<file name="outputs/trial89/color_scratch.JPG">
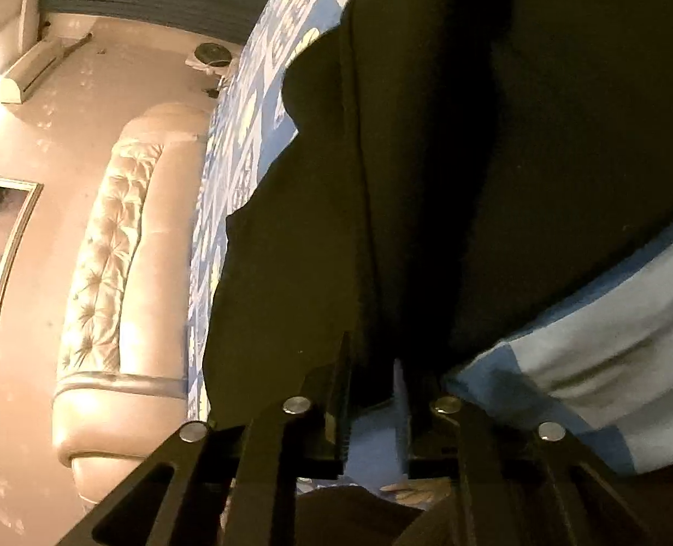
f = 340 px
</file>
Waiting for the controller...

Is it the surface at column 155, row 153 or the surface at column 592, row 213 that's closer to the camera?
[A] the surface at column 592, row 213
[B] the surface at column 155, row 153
[A] the surface at column 592, row 213

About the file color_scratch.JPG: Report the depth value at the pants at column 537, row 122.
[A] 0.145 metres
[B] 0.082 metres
[B] 0.082 metres

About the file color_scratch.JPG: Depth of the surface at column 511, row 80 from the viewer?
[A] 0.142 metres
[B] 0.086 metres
[B] 0.086 metres

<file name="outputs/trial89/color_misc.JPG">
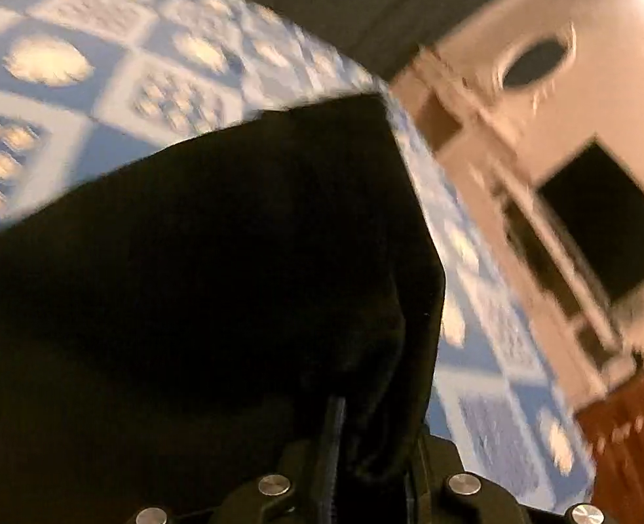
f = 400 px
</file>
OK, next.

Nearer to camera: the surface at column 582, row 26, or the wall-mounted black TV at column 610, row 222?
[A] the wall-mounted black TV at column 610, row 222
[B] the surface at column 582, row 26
[A] the wall-mounted black TV at column 610, row 222

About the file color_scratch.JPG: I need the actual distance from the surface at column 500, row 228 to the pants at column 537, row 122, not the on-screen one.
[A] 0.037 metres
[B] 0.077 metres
[A] 0.037 metres

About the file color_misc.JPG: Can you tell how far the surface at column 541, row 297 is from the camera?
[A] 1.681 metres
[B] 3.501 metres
[A] 1.681 metres

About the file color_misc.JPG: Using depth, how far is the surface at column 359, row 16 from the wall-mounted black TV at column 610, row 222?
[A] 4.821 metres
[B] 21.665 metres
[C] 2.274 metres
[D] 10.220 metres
[C] 2.274 metres

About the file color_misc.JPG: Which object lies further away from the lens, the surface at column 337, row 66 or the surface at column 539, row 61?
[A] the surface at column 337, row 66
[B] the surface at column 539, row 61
[B] the surface at column 539, row 61

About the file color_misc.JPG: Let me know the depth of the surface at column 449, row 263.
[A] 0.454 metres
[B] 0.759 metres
[B] 0.759 metres

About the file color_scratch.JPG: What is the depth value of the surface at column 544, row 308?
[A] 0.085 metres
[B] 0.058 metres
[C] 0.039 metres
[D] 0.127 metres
[A] 0.085 metres

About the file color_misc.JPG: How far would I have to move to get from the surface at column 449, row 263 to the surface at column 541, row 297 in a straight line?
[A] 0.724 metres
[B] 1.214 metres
[B] 1.214 metres

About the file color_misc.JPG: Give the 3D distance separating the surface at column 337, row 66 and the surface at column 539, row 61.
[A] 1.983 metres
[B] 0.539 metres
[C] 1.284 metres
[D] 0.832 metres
[A] 1.983 metres

